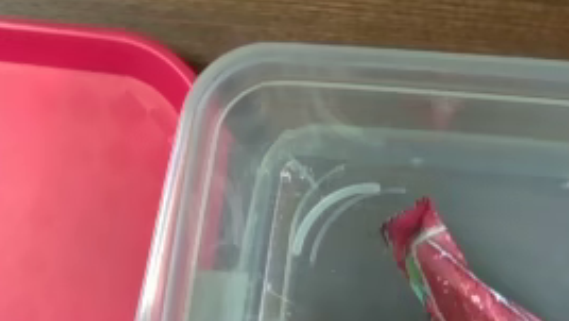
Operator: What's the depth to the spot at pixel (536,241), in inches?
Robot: 9.4 inches
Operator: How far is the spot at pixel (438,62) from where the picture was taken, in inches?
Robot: 5.9 inches
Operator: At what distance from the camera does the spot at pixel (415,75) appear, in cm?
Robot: 15.1 centimeters
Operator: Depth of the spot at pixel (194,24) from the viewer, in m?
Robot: 0.266 meters
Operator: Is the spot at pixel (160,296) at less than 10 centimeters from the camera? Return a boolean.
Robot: false
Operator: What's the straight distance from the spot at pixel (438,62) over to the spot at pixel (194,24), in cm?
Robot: 13.9 centimeters
